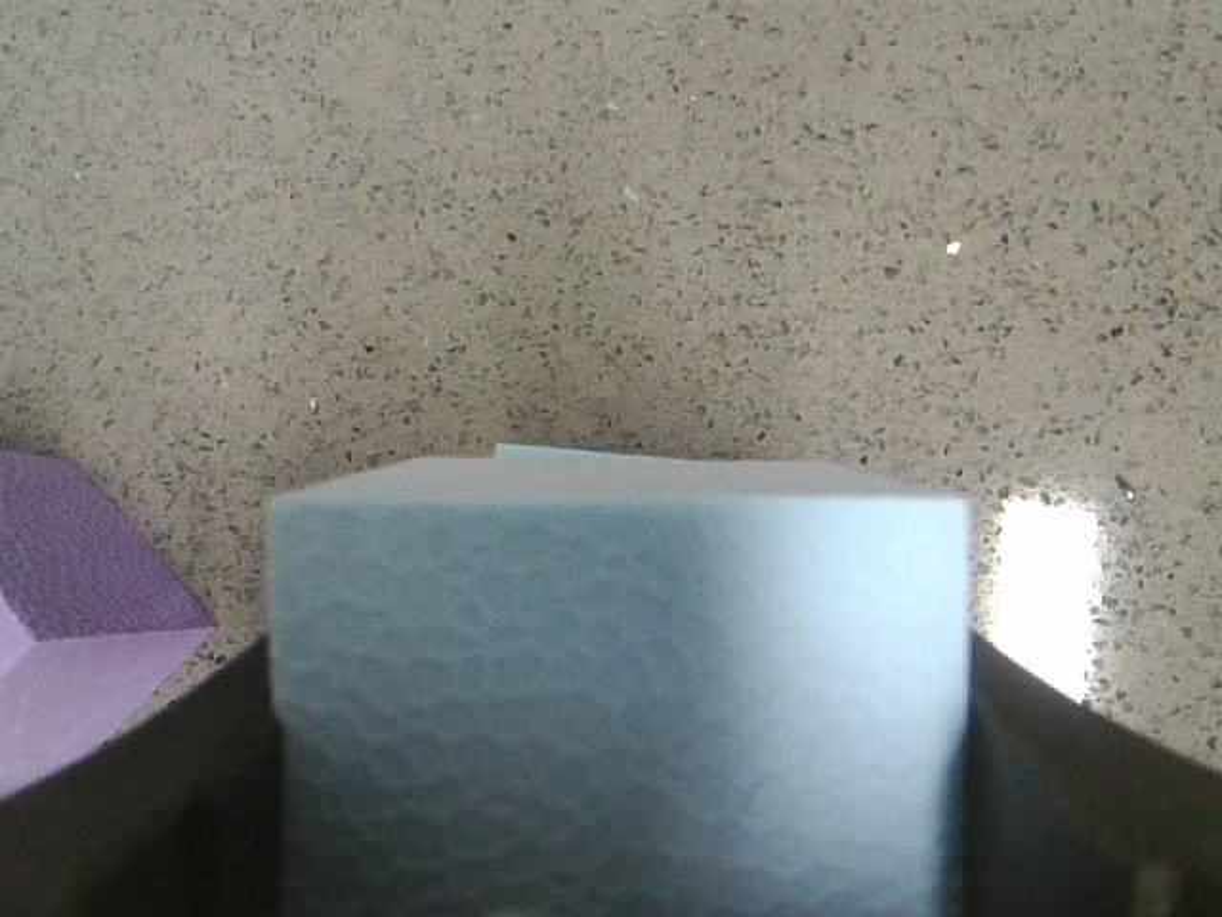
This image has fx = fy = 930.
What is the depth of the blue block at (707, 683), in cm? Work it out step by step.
True span ≈ 6.0 cm
Endpoints: (273, 683), (967, 683)
Span in pixels = 967 - 273 = 694 px
Depth = focal length * true span / span in pixels = 930 * 6.0 / 694 = 8.0 cm
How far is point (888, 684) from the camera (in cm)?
8.2
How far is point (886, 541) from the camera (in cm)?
8.1
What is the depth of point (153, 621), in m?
0.210
